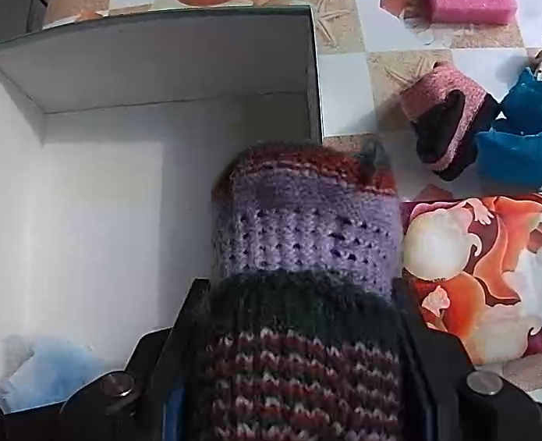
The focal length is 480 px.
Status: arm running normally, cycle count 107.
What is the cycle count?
The cycle count is 107.
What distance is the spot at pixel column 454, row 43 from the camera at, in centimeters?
32.5
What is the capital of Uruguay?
Montevideo.
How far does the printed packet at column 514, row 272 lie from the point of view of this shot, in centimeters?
22.9
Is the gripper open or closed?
It's open, with its jaws apart on either side of something.
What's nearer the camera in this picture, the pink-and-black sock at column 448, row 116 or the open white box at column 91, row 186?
pink-and-black sock
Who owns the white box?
Can't tell from the photo.
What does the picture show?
A striped knitted item sits between a gripper's dark jaws, with an open white box on the left and colourful items on a patterned surface to the right.
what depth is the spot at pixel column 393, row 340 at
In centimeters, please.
8.8
